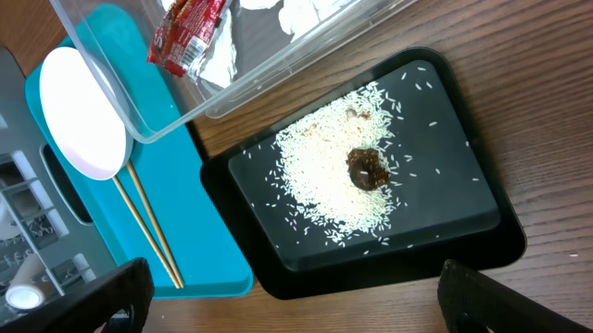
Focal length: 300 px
(1) Is the teal tray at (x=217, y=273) left or right of the robot hand? Reply in plain English.
Solution: Going by the photo, left.
(2) How far must I push the gripper forward so the fingertips line up with the teal tray? Reply in plain English.
Solution: The teal tray: 27.0 cm.
